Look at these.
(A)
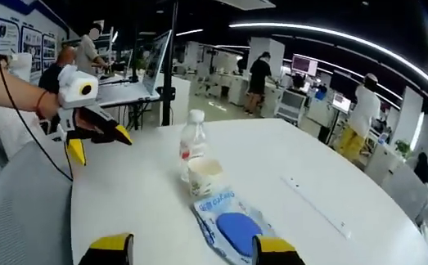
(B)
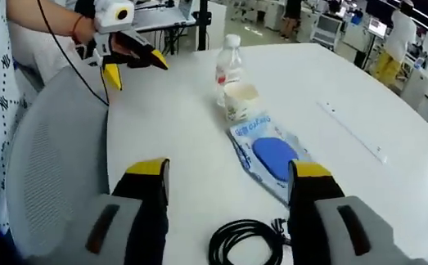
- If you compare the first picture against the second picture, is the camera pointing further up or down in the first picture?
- up
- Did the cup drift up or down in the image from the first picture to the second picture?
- up
